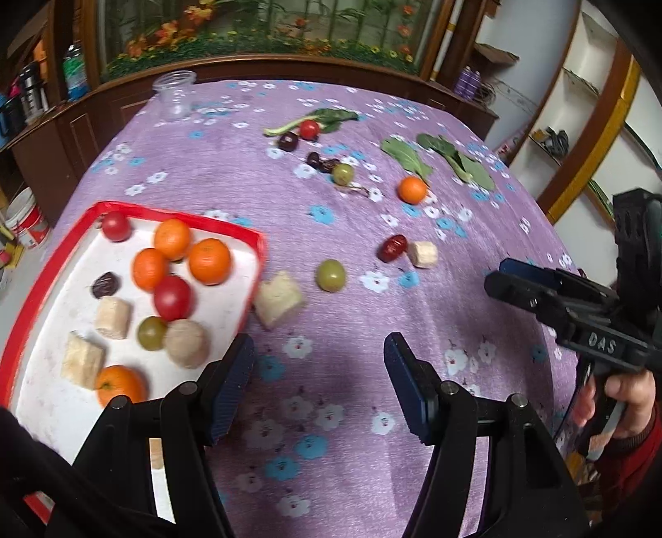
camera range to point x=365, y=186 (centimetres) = 29.6
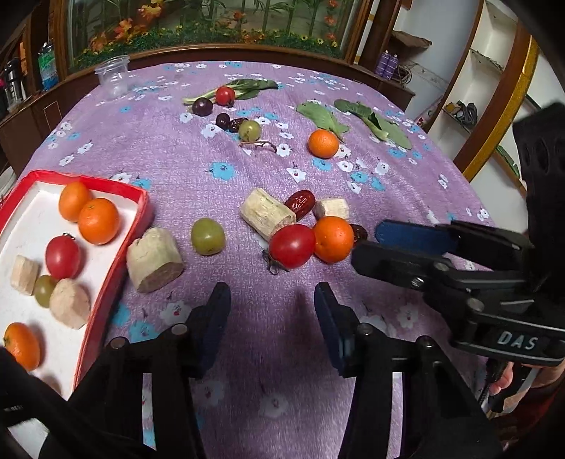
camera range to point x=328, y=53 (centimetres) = 102.3
